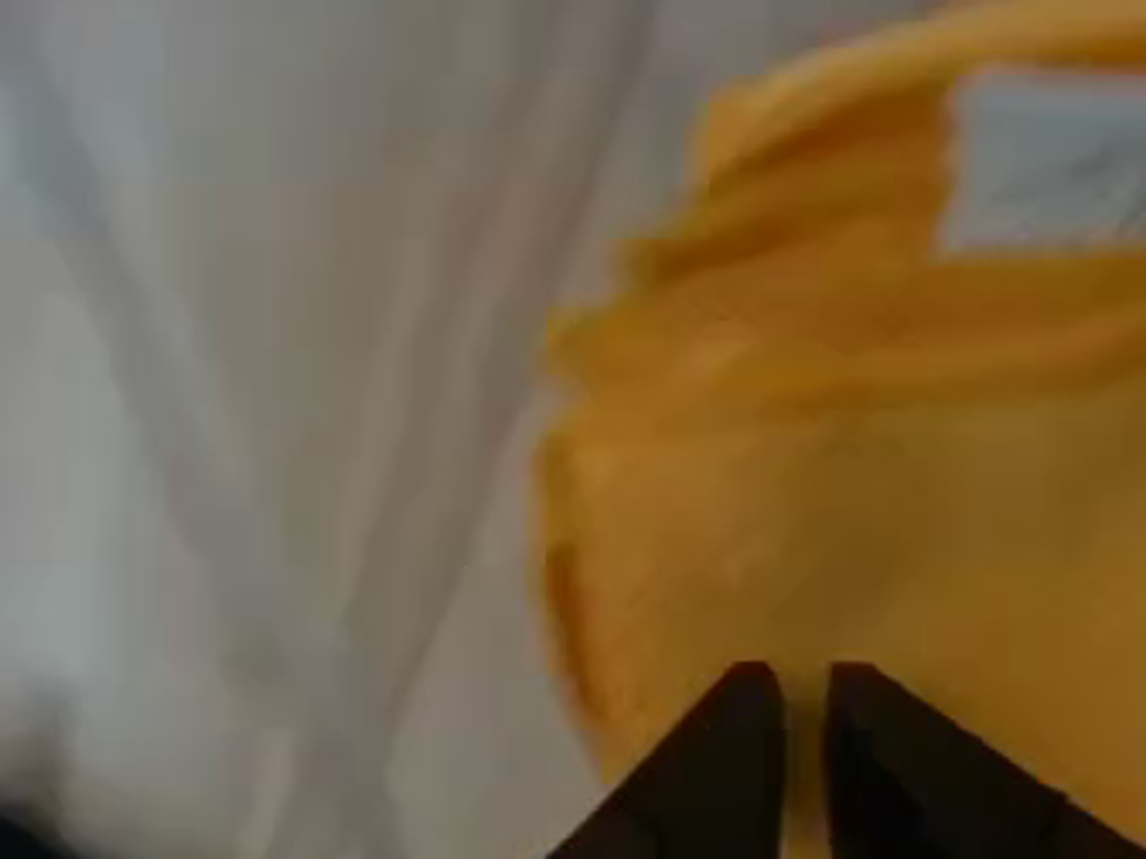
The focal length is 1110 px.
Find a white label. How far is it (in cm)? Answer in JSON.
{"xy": [1089, 148], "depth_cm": 12.1}
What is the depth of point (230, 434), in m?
0.187
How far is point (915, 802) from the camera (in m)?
0.075
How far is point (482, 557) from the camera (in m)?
0.182
